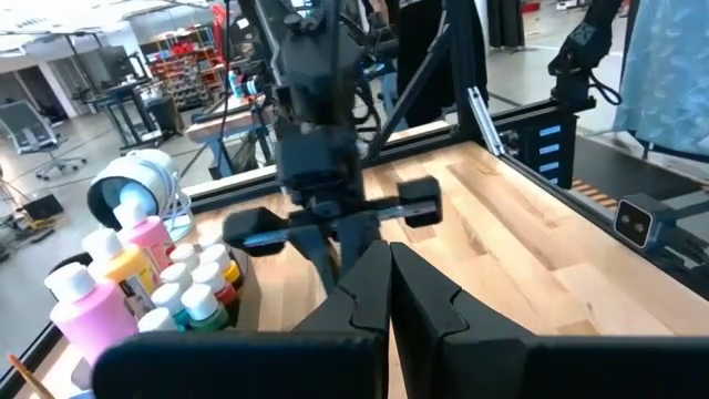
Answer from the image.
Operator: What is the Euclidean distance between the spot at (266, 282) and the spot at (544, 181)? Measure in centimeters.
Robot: 44.8 centimeters
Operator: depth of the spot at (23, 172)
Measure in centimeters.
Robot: 447.2 centimeters
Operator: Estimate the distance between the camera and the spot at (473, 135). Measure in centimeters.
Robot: 76.8 centimeters
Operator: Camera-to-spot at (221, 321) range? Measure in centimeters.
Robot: 34.1 centimeters
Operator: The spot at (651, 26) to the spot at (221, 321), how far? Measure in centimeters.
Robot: 244.1 centimeters
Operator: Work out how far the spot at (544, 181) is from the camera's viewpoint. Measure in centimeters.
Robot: 55.8 centimeters
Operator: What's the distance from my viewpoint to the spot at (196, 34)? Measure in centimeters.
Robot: 499.6 centimeters
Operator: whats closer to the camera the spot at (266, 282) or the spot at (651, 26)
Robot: The spot at (266, 282)
